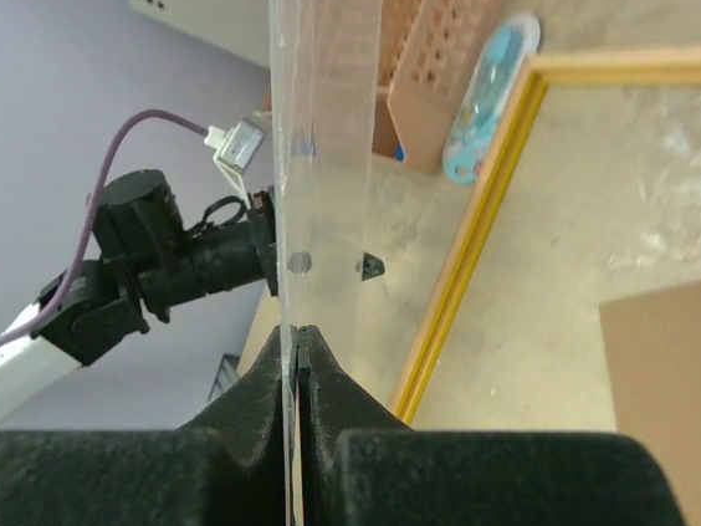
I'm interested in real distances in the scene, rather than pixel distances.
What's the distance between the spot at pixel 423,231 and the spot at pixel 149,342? 0.518 meters
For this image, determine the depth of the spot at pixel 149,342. 0.862 meters
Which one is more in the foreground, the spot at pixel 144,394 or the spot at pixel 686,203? the spot at pixel 686,203
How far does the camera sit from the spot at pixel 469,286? 0.518 meters
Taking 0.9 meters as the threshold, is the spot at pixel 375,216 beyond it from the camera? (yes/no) no
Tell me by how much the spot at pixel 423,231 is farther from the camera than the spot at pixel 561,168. 0.122 meters
